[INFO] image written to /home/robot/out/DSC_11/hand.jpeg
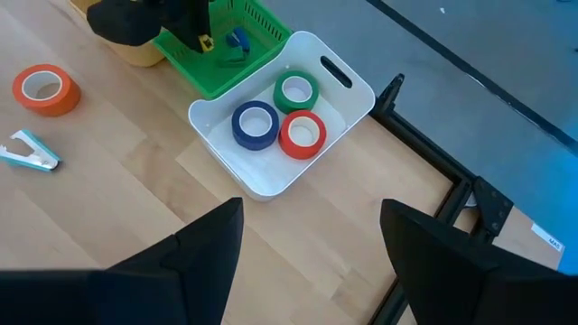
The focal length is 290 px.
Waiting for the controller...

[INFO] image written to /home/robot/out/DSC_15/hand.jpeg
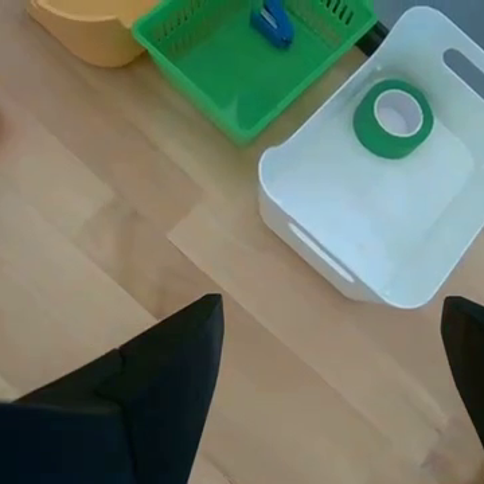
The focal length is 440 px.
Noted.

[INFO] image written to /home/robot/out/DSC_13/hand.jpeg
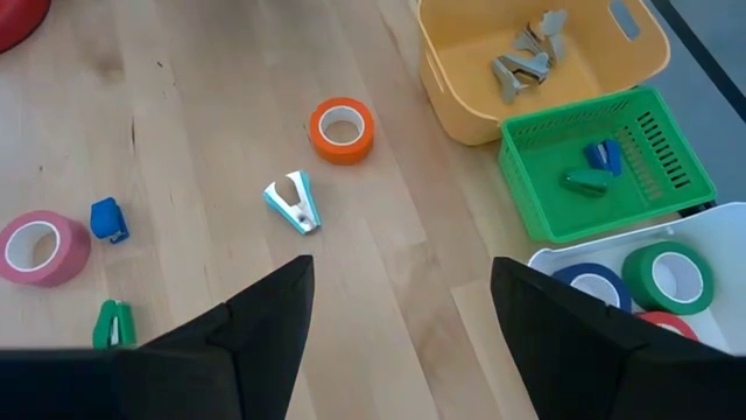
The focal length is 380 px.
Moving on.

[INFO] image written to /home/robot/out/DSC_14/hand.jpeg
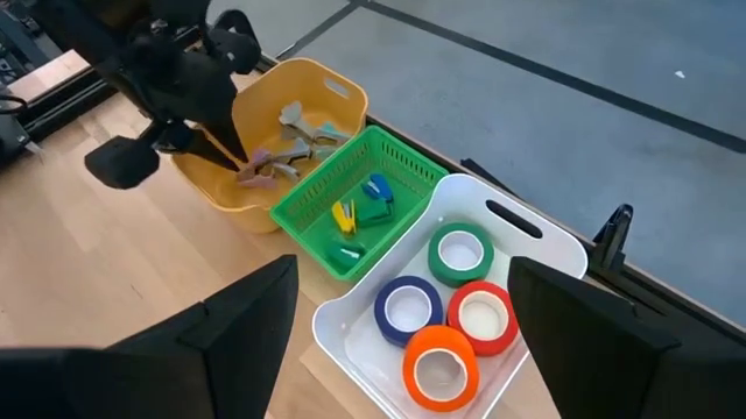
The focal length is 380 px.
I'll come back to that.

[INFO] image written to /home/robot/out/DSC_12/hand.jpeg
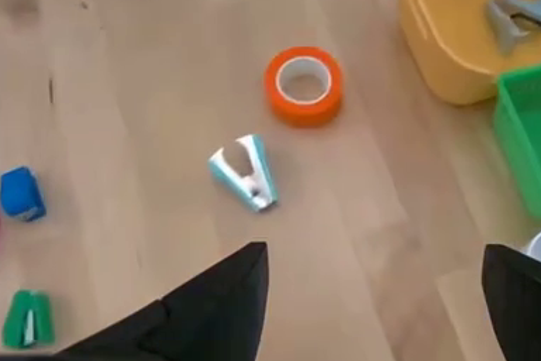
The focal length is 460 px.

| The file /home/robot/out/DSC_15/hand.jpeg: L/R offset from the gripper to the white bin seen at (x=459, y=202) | 12.6 cm right |
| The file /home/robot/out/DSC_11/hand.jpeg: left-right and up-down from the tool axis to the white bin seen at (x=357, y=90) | 7.8 cm right / 0.8 cm up |
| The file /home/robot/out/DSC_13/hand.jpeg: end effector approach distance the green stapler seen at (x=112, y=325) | 15.6 cm |
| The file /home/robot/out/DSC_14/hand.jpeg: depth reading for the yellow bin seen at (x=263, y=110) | 47.3 cm |
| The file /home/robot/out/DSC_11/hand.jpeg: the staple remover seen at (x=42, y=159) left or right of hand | left |
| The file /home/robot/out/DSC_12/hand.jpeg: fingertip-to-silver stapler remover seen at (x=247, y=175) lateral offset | 8.1 cm left |
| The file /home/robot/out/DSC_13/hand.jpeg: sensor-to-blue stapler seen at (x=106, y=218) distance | 32.8 cm |
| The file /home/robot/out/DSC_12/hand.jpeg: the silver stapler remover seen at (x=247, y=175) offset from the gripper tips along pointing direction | 24.1 cm |
